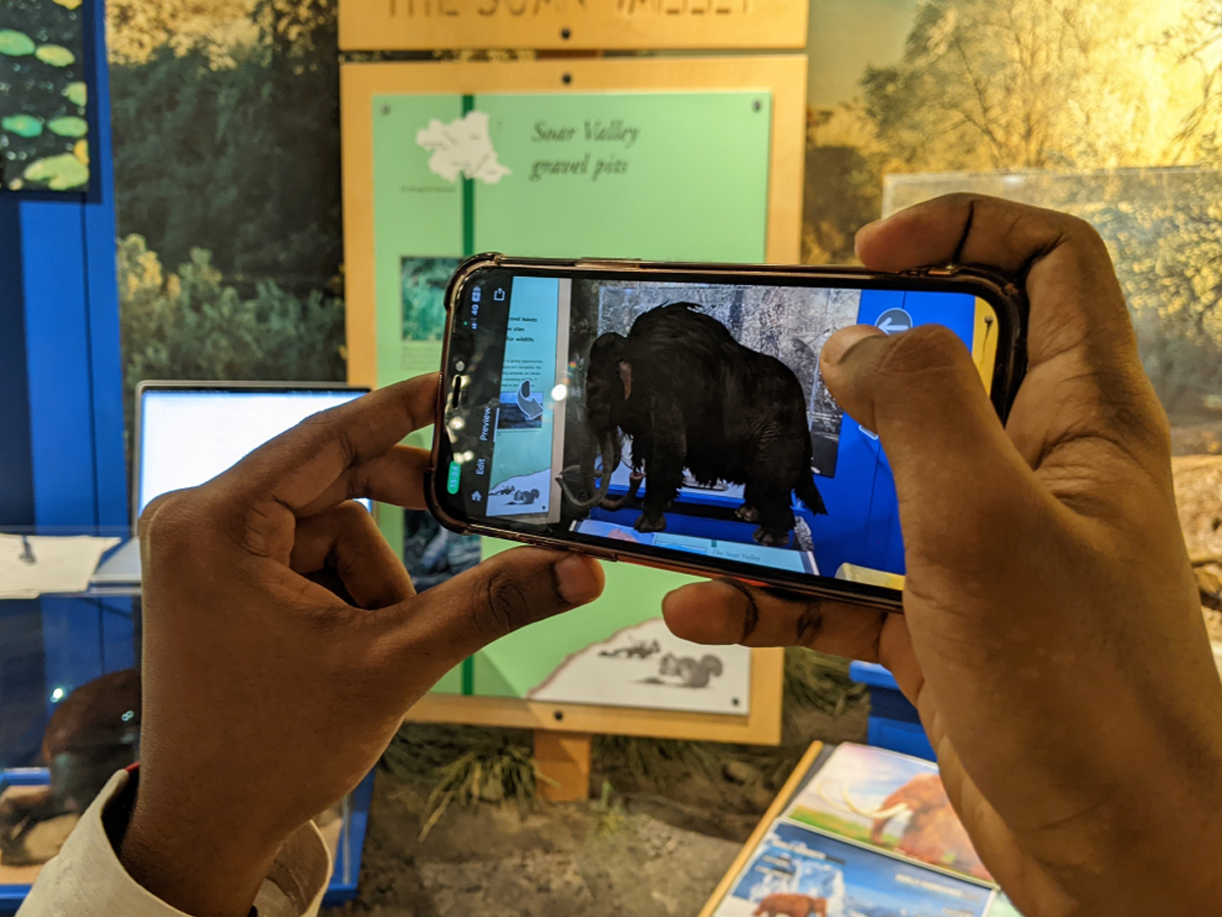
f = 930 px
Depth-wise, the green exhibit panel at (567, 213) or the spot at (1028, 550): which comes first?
The spot at (1028, 550) is nearer the lens.
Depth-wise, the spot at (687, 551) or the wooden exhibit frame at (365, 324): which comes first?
The spot at (687, 551) is nearer the lens.
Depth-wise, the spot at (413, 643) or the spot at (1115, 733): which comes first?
The spot at (1115, 733) is nearer the lens.
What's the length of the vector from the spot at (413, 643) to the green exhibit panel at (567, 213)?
Somewhere around 31.9 inches.
